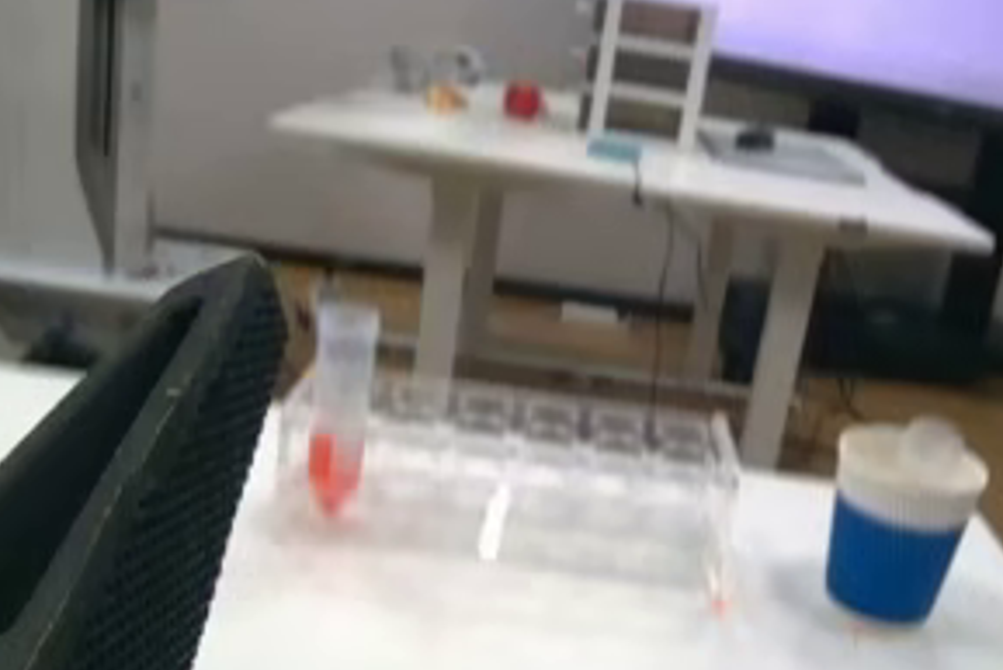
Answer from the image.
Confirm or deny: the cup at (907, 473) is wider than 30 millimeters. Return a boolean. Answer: true
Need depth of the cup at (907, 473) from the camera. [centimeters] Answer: I'd estimate 61.9 centimeters.
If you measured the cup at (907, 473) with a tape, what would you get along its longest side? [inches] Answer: I'd say 4.3 inches.
